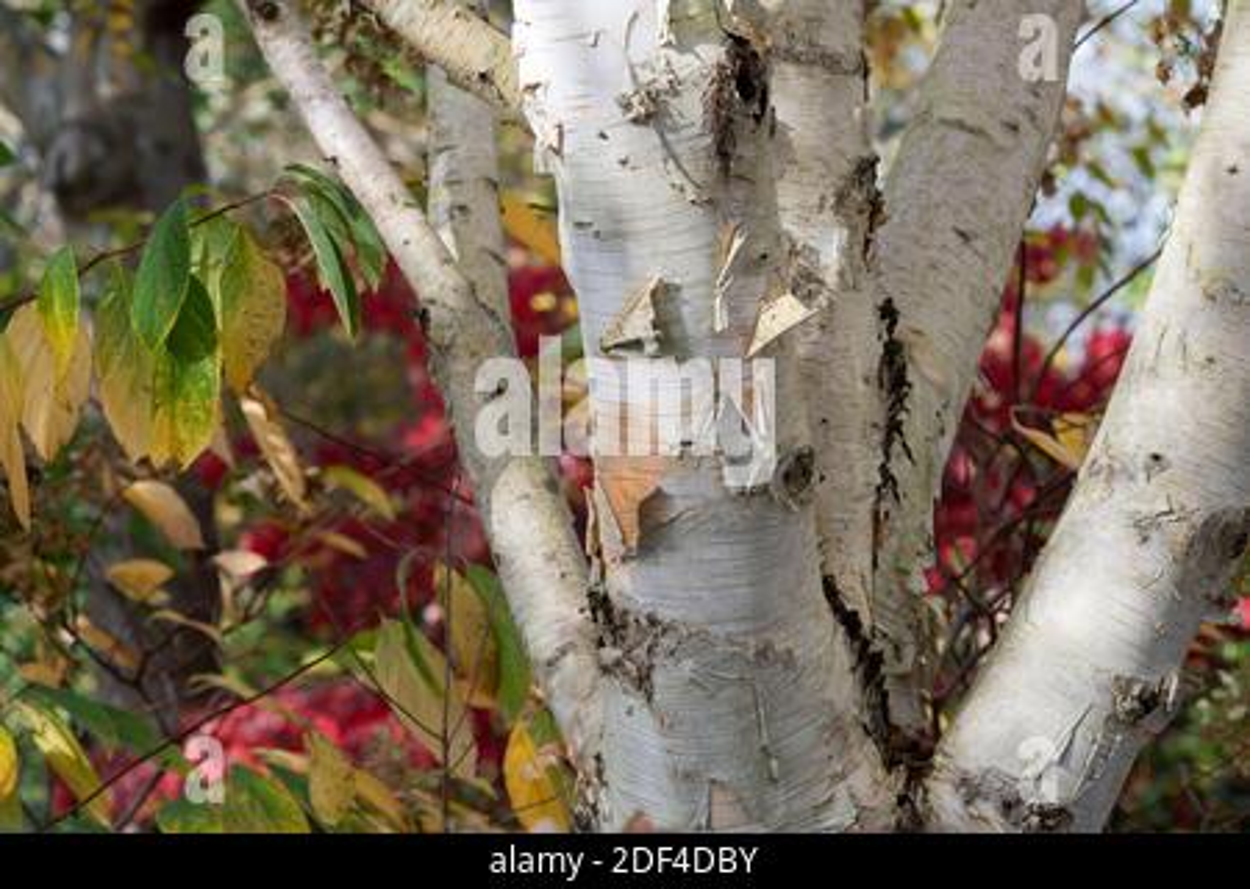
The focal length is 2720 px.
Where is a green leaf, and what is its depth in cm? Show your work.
Position in the image: (123, 370)
Opposite edges: (115, 268), (137, 459)
Apparent size = sqrt((137 - 115)^2 + (459 - 268)^2) = 192 px
Actual size: about 8.5 cm
Depth = focal length * actual size / apparent size = 2720 * 8.5 / 192 = 120.4 cm
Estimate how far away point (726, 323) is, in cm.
100.3
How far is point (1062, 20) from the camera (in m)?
1.283
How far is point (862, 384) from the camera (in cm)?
116.6
